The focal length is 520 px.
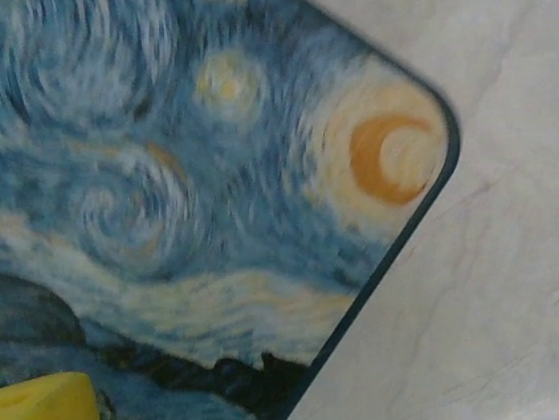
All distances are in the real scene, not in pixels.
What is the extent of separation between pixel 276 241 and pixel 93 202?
1.53 inches

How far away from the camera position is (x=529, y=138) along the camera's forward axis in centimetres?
18.1

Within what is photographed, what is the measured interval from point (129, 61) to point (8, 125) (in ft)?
0.09

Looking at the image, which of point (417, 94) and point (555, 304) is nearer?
point (417, 94)

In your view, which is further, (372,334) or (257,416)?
(372,334)

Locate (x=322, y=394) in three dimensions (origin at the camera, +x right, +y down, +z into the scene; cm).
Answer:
(1.5, 6.5, 18.4)

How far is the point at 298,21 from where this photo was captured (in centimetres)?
10.9

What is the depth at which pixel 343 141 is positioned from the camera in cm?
10.9

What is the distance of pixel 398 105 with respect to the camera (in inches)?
4.27

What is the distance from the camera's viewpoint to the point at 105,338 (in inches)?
4.39

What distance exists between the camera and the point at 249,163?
110 mm

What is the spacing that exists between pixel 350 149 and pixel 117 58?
5.2cm

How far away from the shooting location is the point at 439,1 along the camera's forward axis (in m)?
0.18

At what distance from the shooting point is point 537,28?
0.593ft

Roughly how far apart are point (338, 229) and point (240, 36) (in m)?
0.05

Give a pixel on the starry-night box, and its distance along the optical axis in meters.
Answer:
(147,146), 0.111 meters

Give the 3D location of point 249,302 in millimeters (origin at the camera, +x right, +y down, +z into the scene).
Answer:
(-6, 19, 110)
